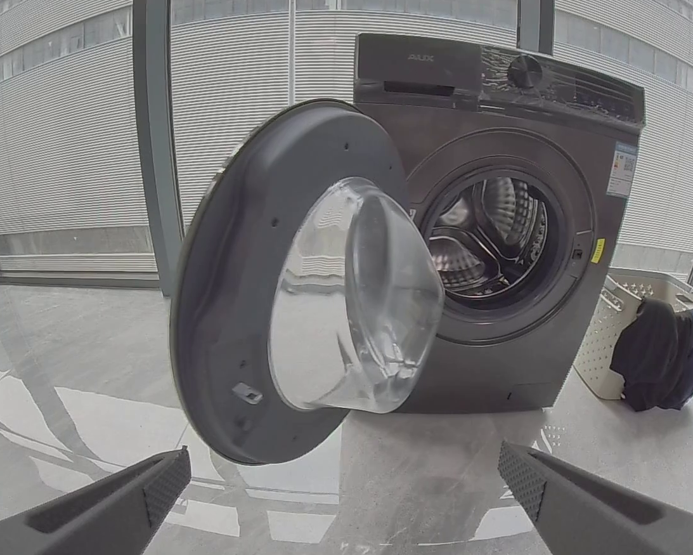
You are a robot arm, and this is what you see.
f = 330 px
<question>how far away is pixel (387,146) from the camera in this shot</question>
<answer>The camera is 42.2 centimetres from pixel (387,146).</answer>
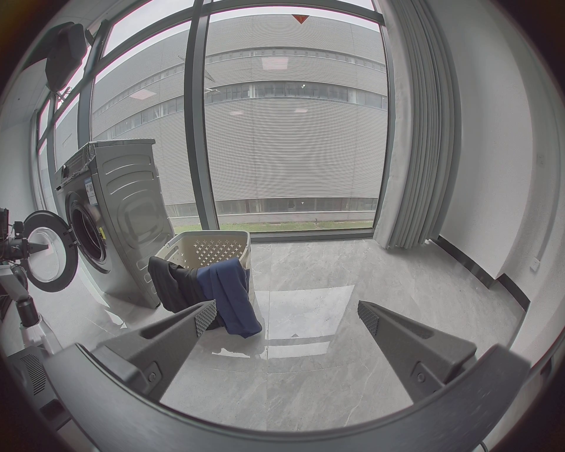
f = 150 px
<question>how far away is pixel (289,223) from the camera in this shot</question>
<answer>The camera is 129.6 centimetres from pixel (289,223).</answer>
